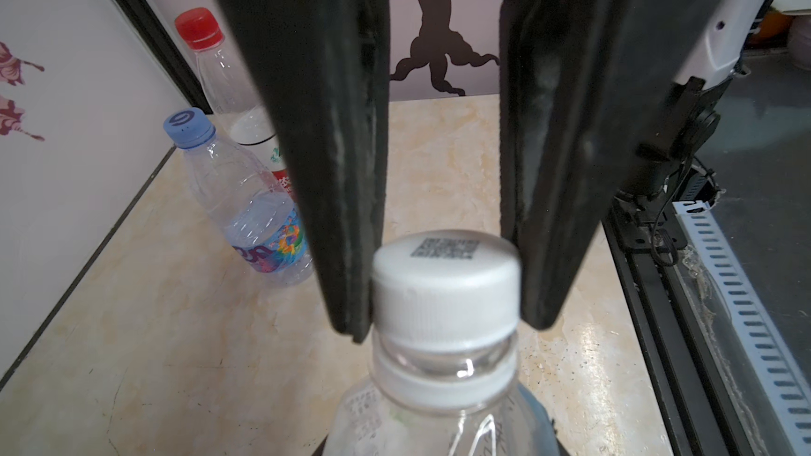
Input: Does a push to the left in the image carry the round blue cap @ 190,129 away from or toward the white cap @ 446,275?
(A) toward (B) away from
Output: (B) away from
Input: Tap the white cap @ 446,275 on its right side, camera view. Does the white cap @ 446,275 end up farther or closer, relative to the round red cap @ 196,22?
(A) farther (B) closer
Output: (B) closer
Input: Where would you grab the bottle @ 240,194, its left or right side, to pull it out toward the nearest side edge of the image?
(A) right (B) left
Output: (B) left
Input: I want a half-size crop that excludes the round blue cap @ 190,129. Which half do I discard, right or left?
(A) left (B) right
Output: (A) left
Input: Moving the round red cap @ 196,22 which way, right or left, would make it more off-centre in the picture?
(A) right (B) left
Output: (B) left
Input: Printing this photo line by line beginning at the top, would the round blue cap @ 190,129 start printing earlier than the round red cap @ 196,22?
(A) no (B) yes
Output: (A) no
